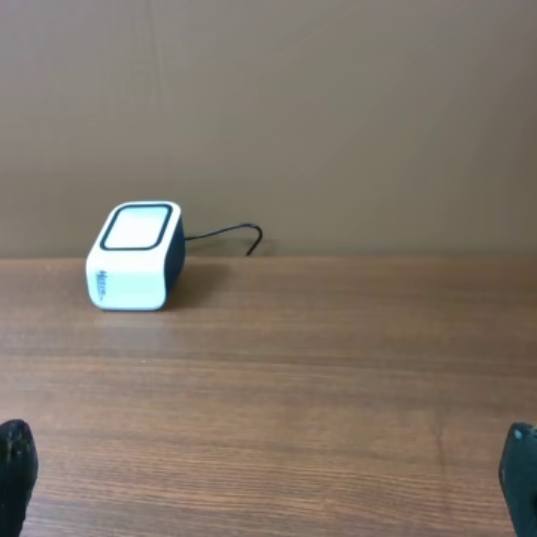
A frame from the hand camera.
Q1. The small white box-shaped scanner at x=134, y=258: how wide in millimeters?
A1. Best guess: 103 millimetres.

